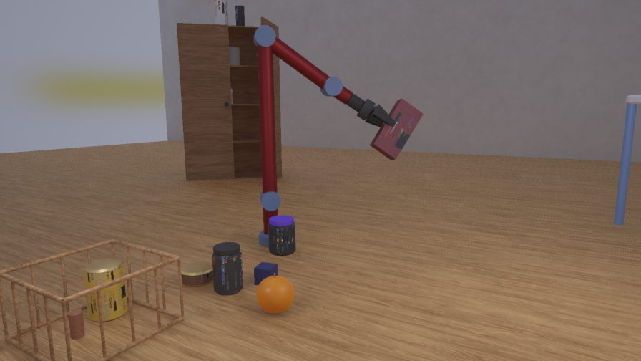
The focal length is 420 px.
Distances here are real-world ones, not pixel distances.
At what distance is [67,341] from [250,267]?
0.52 metres

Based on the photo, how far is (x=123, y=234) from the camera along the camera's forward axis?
1.44m

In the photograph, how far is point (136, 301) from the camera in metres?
0.91

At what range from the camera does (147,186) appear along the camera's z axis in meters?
2.36

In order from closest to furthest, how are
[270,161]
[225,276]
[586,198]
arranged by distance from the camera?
[225,276] < [270,161] < [586,198]

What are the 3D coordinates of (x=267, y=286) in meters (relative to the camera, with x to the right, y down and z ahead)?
(-0.107, 0.214, 0.846)

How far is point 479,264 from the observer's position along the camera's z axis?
1.13 metres

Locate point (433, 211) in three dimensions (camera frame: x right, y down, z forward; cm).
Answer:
(46.7, 12.9, 172.9)

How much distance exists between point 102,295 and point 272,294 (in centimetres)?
33.4

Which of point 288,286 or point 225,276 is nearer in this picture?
point 288,286

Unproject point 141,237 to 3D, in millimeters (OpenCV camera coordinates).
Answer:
(-603, 191, 1403)

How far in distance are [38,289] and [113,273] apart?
0.542 ft

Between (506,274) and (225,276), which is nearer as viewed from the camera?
(225,276)

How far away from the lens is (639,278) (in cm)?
103.0

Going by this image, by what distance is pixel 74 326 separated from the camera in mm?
769

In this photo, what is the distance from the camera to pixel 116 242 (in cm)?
91.9

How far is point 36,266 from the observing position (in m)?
1.14

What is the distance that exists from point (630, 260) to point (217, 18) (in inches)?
89.86

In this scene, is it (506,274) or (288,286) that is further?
(506,274)

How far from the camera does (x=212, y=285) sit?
101.1 centimetres

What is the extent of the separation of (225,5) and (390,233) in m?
1.82

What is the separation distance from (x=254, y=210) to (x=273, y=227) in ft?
1.95

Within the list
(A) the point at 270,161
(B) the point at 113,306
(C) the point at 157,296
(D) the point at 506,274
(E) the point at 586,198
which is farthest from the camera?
(E) the point at 586,198
